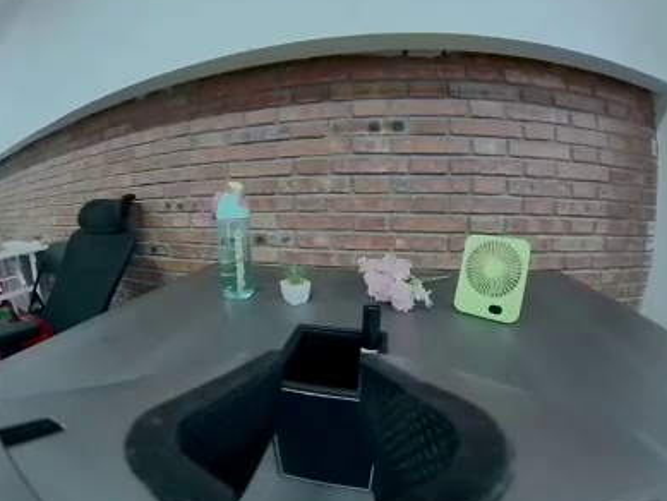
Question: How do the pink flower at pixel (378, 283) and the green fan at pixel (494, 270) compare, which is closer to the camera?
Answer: The green fan

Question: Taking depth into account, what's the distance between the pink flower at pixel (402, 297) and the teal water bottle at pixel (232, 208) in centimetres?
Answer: 42 cm

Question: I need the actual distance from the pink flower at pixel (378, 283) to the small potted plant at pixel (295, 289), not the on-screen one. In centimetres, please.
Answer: 19 cm

